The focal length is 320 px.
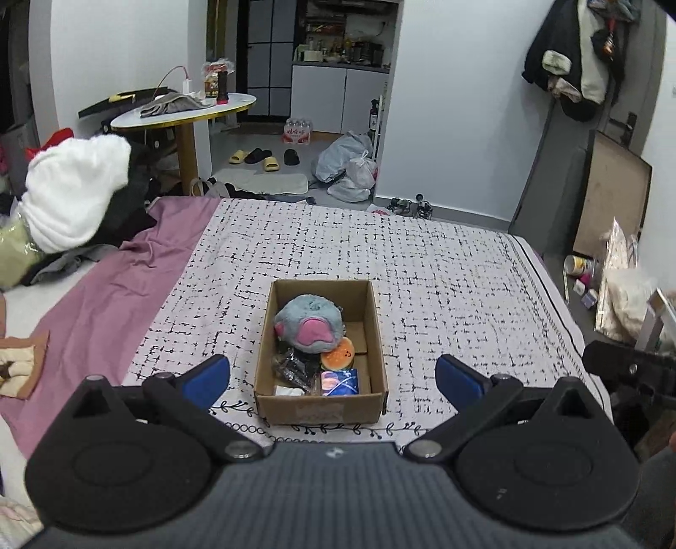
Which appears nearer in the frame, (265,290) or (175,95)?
(265,290)

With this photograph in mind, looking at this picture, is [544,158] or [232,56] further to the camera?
[232,56]

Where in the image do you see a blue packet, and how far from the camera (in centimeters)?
(340, 382), 42.7 centimeters

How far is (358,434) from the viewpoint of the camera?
1.319 feet

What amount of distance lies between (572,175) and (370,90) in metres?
2.187

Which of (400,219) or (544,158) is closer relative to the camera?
(400,219)

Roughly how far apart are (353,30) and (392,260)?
9.512ft

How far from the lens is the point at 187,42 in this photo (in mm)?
1233

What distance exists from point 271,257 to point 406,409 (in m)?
0.431

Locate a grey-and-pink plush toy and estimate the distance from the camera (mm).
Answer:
(308,323), 429 mm

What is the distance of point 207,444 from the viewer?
0.060 meters

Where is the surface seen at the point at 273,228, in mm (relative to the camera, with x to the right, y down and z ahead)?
(-151, -135, 779)

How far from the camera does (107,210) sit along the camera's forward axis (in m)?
0.634

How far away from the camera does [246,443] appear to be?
0.202ft

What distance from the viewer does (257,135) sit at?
277.4 cm

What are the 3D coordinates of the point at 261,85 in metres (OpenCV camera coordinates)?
(-0.788, -2.135, 2.876)

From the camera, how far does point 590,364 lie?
0.123m

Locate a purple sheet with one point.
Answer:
(105, 287)

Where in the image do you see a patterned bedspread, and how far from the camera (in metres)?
(422, 270), 0.696 metres

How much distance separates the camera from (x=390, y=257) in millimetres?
724

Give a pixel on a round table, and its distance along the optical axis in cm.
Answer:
[186,116], 78.7 cm

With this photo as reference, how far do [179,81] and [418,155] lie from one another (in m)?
1.364
